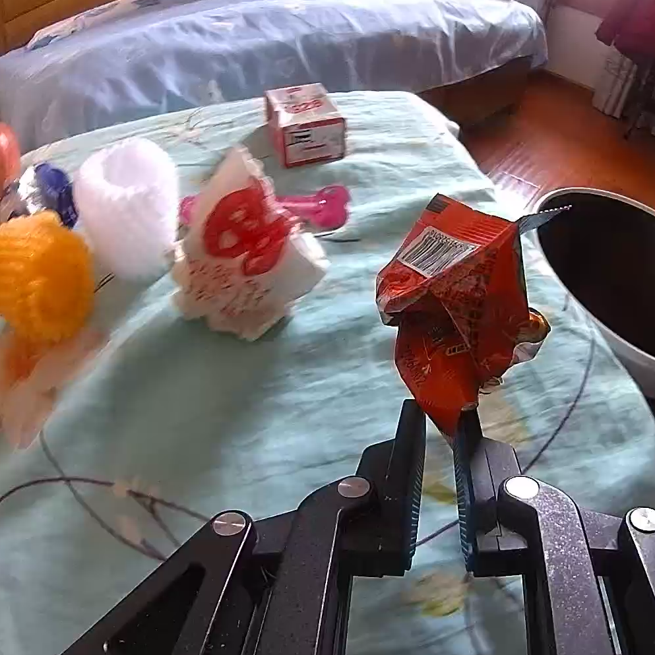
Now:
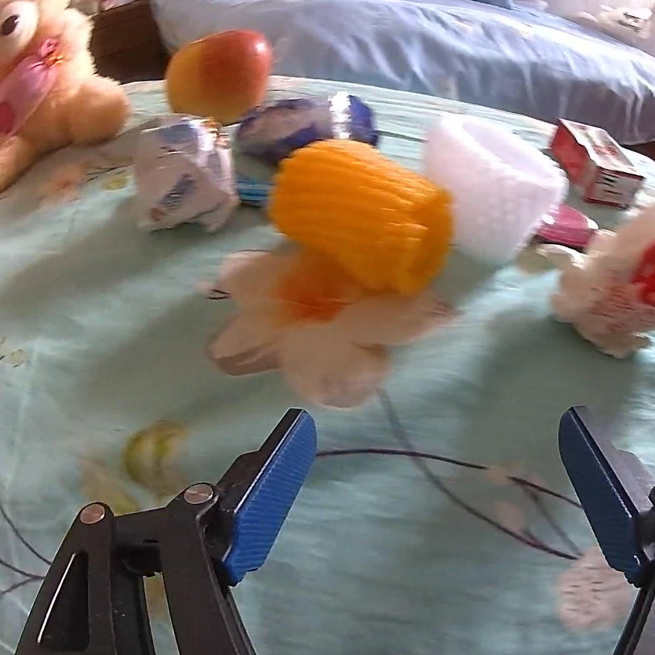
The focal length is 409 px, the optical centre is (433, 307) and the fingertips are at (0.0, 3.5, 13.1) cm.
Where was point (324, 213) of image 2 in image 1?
out of view
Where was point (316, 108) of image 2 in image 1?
[15, 191]
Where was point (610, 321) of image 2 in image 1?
[220, 305]
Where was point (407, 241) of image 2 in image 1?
[29, 299]
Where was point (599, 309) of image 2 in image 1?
[206, 296]
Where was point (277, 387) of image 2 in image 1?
[1, 442]
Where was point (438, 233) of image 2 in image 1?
[76, 274]
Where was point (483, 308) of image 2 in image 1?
[129, 327]
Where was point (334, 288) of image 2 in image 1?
[31, 348]
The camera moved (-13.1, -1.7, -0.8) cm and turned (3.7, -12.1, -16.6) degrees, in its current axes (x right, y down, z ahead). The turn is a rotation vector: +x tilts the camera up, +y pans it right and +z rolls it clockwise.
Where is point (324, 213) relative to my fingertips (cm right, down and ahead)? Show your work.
Same point in image 1: out of view, so can't triangulate
Depth by eye ≈ 15.8 cm
Right of the camera ≈ -4.4 cm
Down from the camera ≈ -3.8 cm
Offset = (right, down, depth) − fingertips = (-4.4, -3.8, 15.8) − (0.0, 3.5, 13.1) = (-4.4, -7.3, 2.7) cm
Would the fingertips close on that exact spot? no
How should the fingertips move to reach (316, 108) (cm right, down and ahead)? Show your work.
Same point in image 1: (15, 191)
Lens distortion: too large to triangulate
Depth by eye ≈ 21.0 cm
Right of the camera ≈ -6.8 cm
Down from the camera ≈ -11.5 cm
Offset = (right, down, depth) − fingertips = (-6.8, -11.5, 21.0) − (0.0, 3.5, 13.1) = (-6.8, -15.0, 7.9) cm
Would the fingertips close on that exact spot? no
